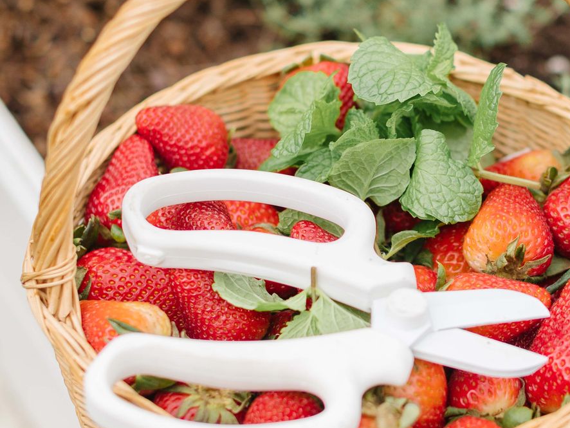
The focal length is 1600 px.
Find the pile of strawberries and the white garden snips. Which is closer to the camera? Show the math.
Pile of strawberries: at (480, 251), depth ≈ 68.5 cm
White garden snips: at (305, 355), depth ≈ 59.2 cm
Compare the depths: 59.2 < 68.5
Closer to the camera: white garden snips
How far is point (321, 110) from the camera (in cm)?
70.9
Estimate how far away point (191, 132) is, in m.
0.724
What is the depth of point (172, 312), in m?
0.682
